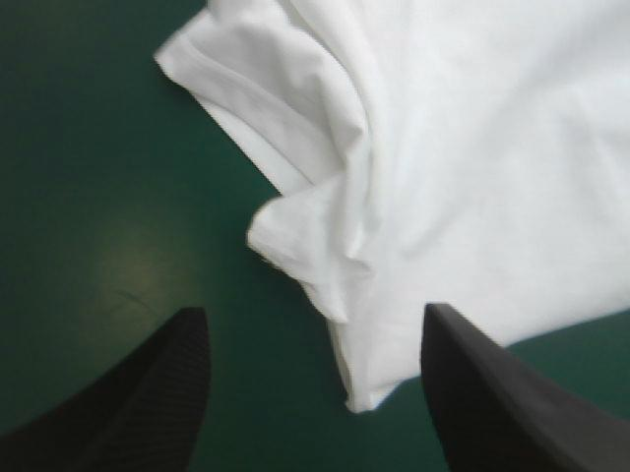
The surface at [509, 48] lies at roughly 23.9 cm from the camera.
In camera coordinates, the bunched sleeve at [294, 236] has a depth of 25.2 cm.
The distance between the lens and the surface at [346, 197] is 24.9 cm.
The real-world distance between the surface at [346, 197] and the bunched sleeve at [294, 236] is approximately 3.4 cm.
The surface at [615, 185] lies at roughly 24.2 cm from the camera.
